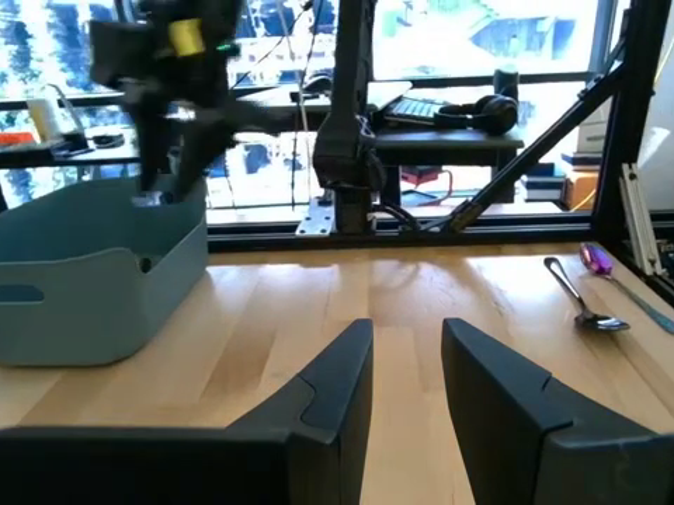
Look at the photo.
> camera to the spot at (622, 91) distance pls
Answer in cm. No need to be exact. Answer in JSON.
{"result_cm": 54}
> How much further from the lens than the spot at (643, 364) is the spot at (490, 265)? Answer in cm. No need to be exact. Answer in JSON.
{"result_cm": 19}
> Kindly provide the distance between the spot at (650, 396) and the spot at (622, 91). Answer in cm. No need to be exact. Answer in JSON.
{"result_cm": 38}
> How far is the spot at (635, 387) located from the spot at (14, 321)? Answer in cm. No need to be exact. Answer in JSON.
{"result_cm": 54}
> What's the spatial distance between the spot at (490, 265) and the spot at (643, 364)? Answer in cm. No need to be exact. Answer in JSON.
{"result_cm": 22}
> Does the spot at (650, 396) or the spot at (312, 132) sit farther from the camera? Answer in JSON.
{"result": "spot at (312, 132)"}
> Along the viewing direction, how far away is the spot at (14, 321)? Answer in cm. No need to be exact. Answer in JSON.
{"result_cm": 42}
